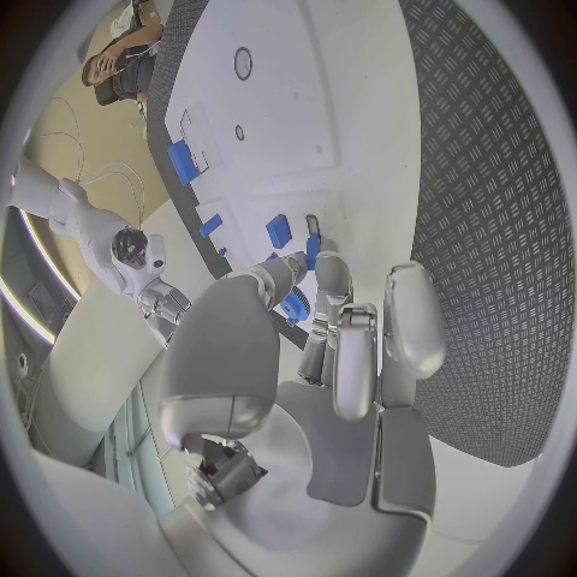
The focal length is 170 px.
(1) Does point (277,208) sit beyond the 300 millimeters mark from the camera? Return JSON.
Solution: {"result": false}
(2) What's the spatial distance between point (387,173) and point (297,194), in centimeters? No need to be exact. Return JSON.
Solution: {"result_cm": 7}
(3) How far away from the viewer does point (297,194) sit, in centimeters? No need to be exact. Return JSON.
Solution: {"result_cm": 12}
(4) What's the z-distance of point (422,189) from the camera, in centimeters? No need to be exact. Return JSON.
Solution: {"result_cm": 7}
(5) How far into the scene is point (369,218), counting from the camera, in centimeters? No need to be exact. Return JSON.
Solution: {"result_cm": 10}
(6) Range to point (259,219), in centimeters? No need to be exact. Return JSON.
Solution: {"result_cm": 18}
